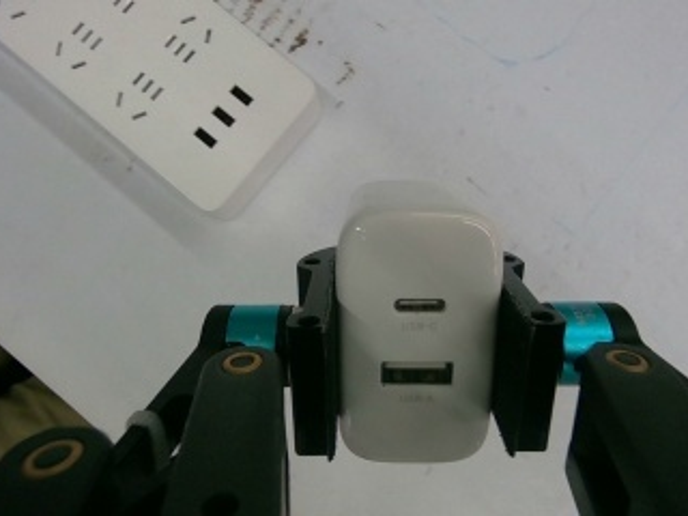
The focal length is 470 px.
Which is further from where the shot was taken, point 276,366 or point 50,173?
point 50,173

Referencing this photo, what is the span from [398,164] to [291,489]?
18.5cm

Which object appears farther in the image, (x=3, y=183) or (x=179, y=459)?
(x=3, y=183)

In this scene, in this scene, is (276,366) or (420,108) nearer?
(276,366)

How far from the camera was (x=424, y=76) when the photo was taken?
10.30 inches

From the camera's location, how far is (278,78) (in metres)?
0.235

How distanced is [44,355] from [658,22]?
393 mm

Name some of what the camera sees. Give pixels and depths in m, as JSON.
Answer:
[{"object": "white charger", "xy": [418, 349], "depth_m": 0.090}]

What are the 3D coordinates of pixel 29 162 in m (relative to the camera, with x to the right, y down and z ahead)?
(-0.178, -0.054, 0.267)

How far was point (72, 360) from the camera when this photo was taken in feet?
0.851

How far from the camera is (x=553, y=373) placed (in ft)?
0.259

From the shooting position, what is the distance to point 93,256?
26.2cm

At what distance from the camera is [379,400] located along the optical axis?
0.304 ft

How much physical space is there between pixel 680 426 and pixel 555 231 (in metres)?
0.215

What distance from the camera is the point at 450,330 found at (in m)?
0.089

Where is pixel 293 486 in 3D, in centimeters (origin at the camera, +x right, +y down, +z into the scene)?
(-2.7, 12.2, 25.0)

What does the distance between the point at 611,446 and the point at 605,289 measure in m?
0.222

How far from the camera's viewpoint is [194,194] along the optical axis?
0.233 metres
